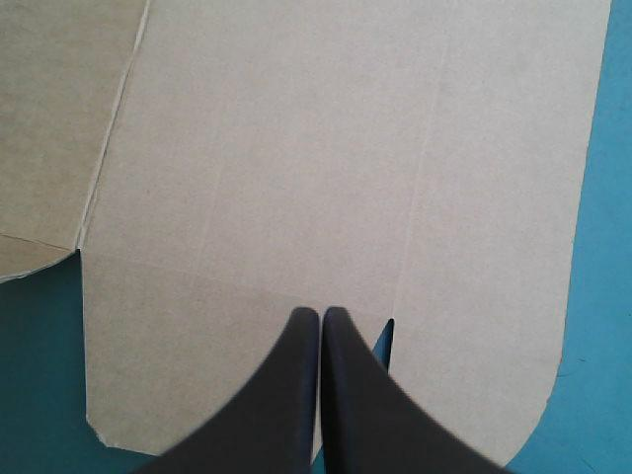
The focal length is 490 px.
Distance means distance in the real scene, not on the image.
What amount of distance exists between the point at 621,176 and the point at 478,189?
0.295 ft

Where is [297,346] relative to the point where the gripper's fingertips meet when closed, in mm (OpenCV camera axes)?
(-5, -6, -25)

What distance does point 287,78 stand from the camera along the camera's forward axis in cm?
30.1

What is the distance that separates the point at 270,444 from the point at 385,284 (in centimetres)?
22.8

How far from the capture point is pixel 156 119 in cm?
29.3

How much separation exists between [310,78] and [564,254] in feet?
0.613

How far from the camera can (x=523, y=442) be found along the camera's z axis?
0.919 ft

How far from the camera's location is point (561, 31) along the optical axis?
0.312 meters

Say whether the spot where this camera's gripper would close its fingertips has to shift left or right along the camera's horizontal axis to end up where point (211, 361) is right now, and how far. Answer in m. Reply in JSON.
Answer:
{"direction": "left", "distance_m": 0.059}

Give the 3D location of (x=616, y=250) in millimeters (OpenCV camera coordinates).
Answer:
(183, 22, 298)

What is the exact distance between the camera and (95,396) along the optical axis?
27.1cm

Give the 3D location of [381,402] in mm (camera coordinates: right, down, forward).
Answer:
(11, 30, 78)

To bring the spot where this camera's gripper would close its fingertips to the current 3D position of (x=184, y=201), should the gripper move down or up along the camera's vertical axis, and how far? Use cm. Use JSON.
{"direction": "up", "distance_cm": 3.9}

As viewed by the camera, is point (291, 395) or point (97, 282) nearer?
point (291, 395)

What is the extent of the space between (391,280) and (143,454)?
168 millimetres

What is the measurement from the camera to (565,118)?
1.004ft

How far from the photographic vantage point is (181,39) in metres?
0.300

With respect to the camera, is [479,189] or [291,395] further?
[479,189]

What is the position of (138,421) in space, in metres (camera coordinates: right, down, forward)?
(-0.097, 0.114, 0.271)

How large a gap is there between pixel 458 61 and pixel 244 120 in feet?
0.455

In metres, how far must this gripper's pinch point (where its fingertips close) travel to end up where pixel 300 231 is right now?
0.169

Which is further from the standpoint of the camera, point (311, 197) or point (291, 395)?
point (311, 197)

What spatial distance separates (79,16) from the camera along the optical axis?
0.298 meters

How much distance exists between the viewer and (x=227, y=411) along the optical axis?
0.246 feet

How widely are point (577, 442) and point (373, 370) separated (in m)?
0.261
